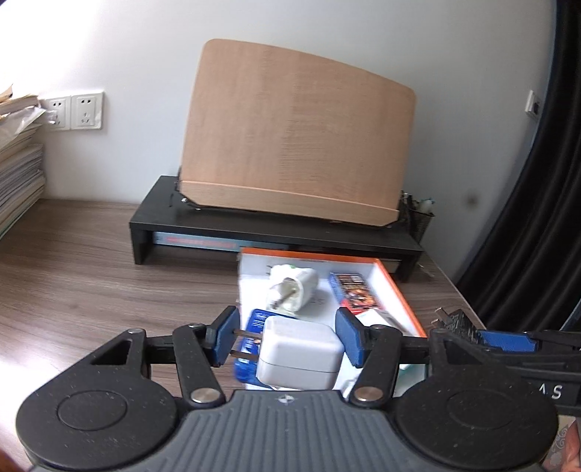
Question: What's the as-the-crow-flies distance from pixel (x=379, y=181) to the white plug adapter located at (x=299, y=354) (centimeters)?
Answer: 42.0 cm

Question: What's the as-the-crow-flies distance from pixel (x=517, y=233) to pixel (x=229, y=123) (centimeters)?
Answer: 82.6 cm

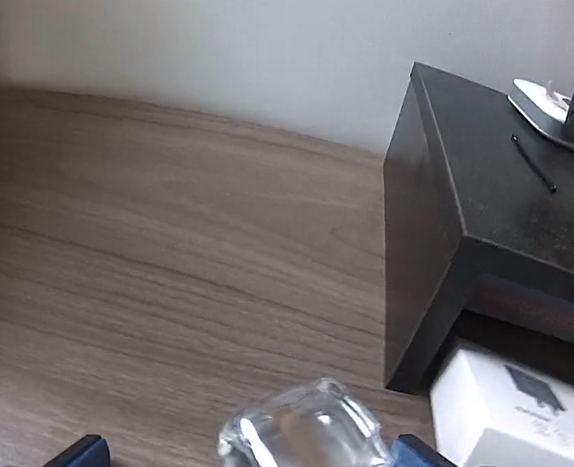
Question: What's the as-the-crow-flies distance from the tabletop located at (x=50, y=285) to pixel (x=167, y=334) (centimeters)?
Answer: 5.8 cm

Question: What's the as-the-crow-flies distance from the white box located at (x=526, y=419) to pixel (x=110, y=52) (centimeters)?
Answer: 35.2 cm

